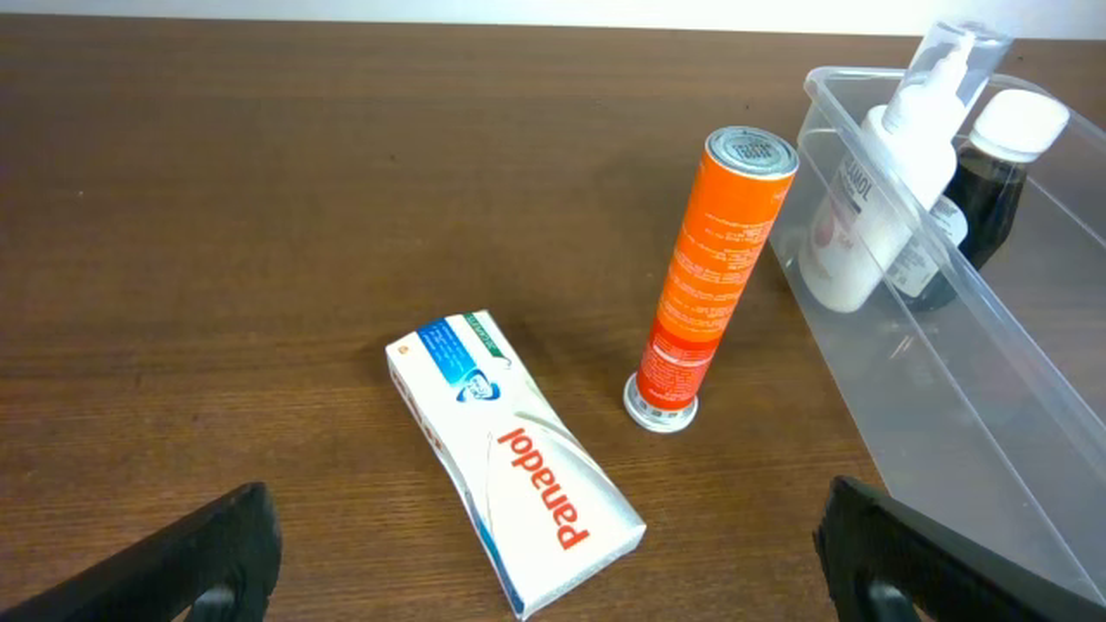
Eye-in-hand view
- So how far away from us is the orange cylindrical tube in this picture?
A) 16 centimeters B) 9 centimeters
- A
